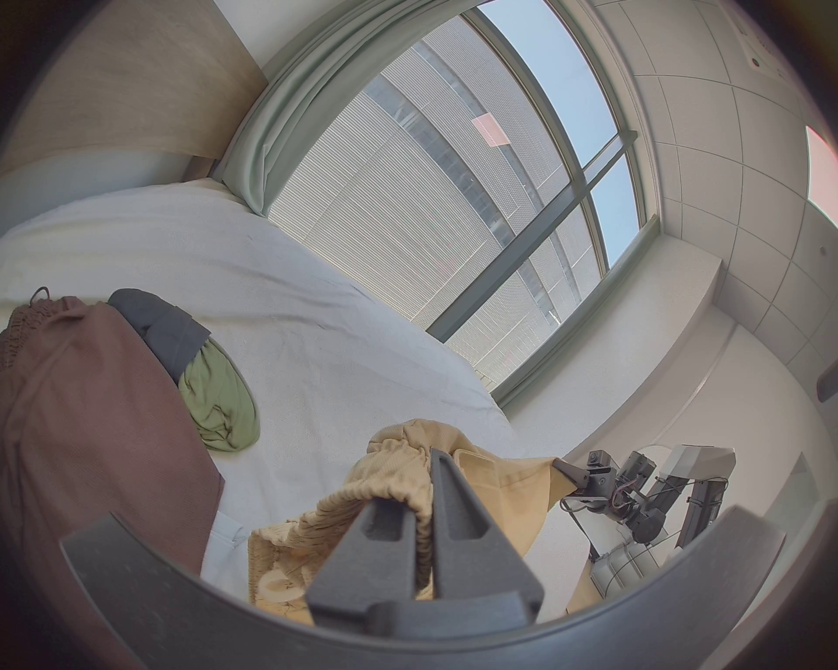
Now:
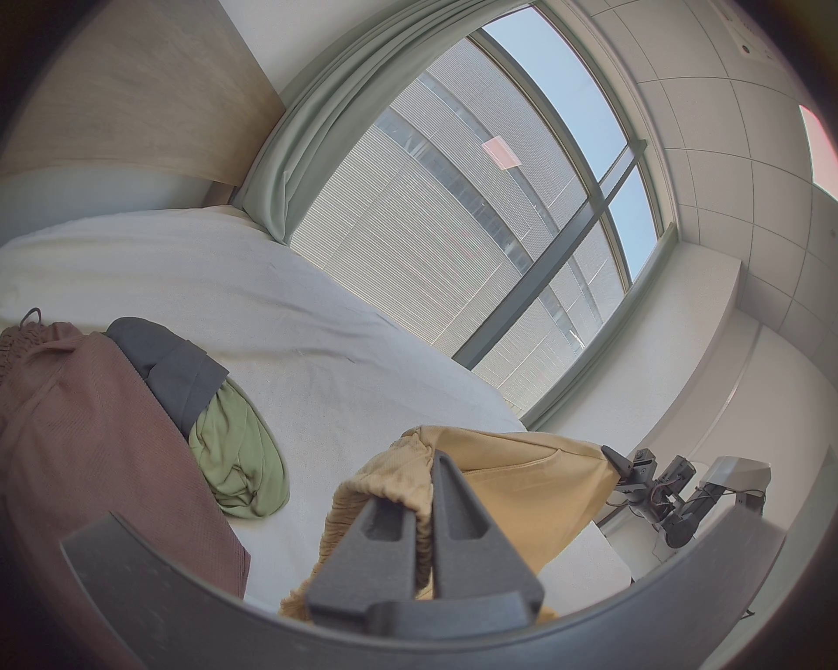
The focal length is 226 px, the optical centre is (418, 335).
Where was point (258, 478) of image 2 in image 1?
[233, 416]
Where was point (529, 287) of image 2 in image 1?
[507, 262]
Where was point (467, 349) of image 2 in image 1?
[442, 321]
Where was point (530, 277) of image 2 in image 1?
[508, 253]
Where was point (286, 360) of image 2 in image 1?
[261, 324]
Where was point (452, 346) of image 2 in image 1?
[429, 318]
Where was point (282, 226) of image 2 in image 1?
[260, 198]
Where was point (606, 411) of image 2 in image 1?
[574, 389]
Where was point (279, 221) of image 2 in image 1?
[258, 193]
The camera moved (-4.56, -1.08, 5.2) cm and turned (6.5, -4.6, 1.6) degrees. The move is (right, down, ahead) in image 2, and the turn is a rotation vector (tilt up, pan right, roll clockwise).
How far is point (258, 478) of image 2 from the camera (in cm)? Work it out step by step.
In image 1: (233, 416)
Lens distortion: too large to triangulate
Depth ~ 16.9 cm
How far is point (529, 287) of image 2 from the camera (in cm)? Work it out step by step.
In image 1: (507, 262)
Lens distortion: too large to triangulate
Depth ~ 139.5 cm
